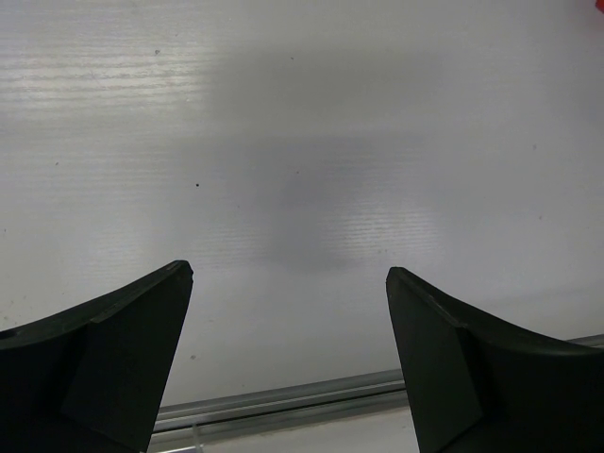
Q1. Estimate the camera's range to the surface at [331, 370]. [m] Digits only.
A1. 0.319

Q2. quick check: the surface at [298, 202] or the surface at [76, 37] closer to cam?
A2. surface at [76, 37]

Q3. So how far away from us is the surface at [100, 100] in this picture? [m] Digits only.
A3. 0.213

